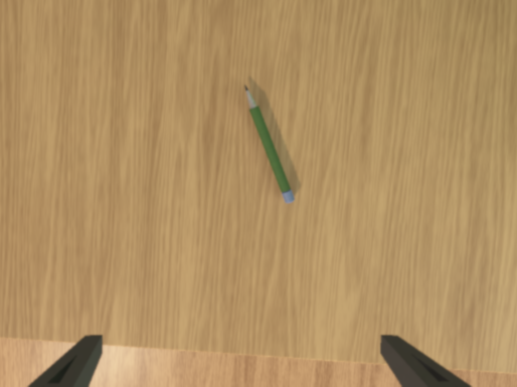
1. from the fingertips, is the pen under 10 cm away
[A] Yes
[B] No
[B] No
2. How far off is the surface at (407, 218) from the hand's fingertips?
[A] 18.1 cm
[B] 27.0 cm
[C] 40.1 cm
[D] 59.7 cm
[B] 27.0 cm
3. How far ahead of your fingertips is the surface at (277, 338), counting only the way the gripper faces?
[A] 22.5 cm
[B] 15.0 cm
[A] 22.5 cm
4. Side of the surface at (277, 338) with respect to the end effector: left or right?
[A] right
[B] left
[A] right
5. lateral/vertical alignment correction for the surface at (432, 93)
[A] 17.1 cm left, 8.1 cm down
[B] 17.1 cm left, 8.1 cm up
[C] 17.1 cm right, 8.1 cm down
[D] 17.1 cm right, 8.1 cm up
[D] 17.1 cm right, 8.1 cm up
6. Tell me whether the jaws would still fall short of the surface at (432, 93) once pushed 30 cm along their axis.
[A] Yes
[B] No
[B] No
